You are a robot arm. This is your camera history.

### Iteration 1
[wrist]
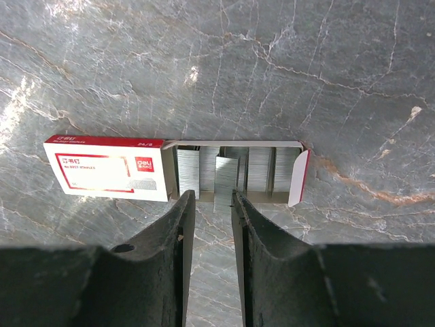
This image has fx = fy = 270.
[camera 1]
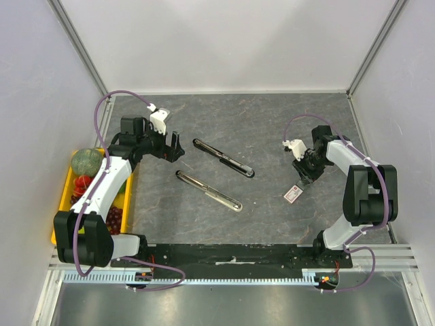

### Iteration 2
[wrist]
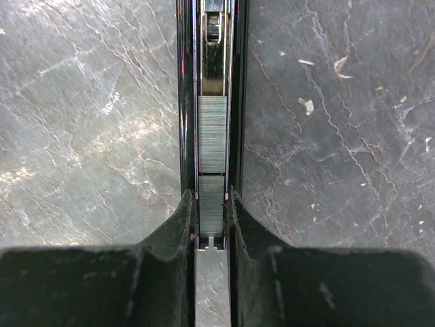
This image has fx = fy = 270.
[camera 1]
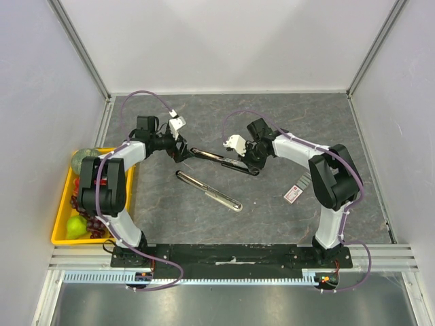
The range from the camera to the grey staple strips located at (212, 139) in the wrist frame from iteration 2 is 12 centimeters.
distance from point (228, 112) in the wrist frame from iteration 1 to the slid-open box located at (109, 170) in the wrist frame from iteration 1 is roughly 8 centimeters
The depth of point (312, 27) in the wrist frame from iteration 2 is 13 centimeters.
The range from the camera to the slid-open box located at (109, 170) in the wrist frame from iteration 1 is 16 centimeters.
